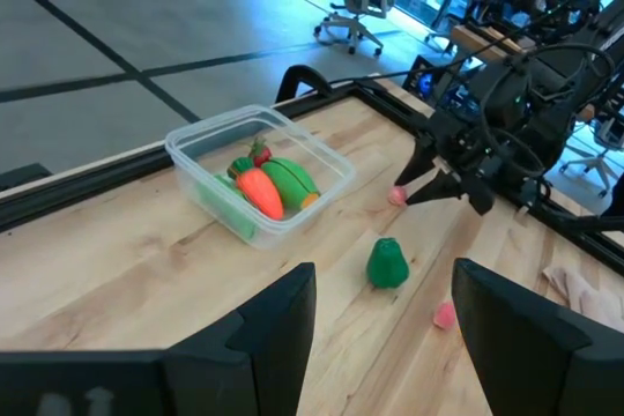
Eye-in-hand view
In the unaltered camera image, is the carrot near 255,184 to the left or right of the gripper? Left
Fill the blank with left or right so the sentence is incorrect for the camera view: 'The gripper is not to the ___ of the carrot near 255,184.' Right
